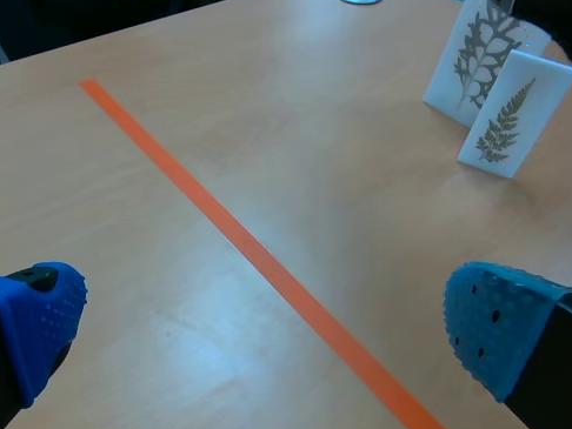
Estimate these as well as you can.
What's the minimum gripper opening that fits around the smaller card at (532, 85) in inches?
about 2.2 in
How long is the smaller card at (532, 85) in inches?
about 4.4 in
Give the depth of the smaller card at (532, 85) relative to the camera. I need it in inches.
about 15.7 in
